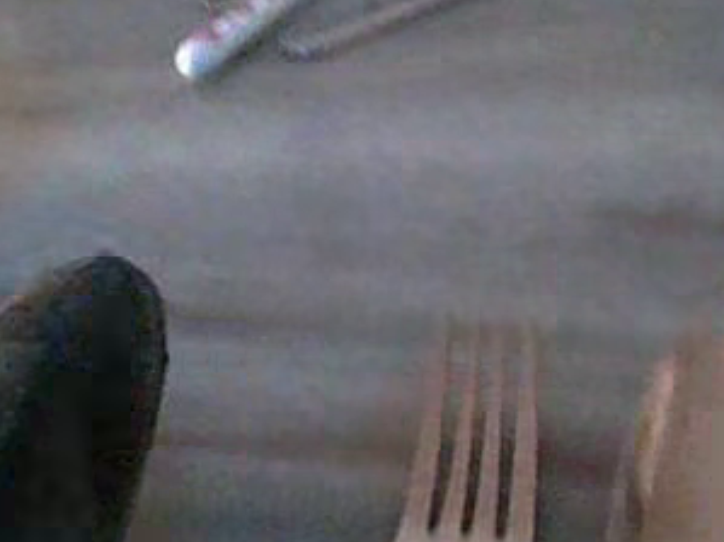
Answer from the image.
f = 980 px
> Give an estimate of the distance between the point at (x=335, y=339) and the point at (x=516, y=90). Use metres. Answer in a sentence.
The straight-line distance between the point at (x=335, y=339) and the point at (x=516, y=90) is 0.106 metres.
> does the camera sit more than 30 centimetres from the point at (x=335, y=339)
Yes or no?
No
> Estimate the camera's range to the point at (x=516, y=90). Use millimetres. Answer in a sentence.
In this image, the depth of the point at (x=516, y=90) is roughly 273 millimetres.
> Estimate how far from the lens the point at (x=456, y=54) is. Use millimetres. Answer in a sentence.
Seen from the camera, the point at (x=456, y=54) lies at a depth of 298 millimetres.
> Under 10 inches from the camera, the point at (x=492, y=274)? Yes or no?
Yes
